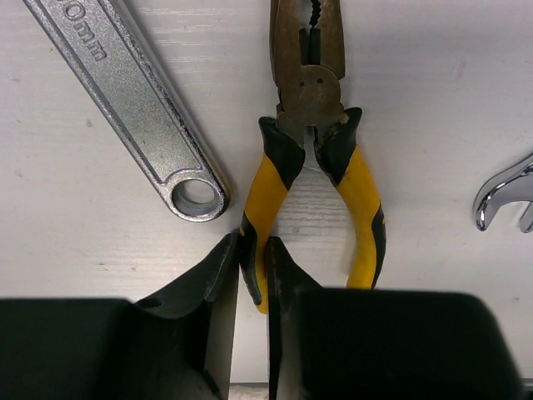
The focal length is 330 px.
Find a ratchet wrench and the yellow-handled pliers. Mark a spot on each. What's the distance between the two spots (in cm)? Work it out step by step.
Ratchet wrench: pixel (97, 35), depth ≈ 9.2 cm
Yellow-handled pliers: pixel (306, 27), depth ≈ 9.4 cm
Gap across the image ≈ 6.0 cm
Depth gap = 9.4 − 9.2 = 0.2 cm
Distance = √(gap across the image² + depth gap²) = √(6.0² + 0.2²) = 6.0 cm
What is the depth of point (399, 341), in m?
0.03
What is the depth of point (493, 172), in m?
0.13
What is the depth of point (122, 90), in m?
0.10
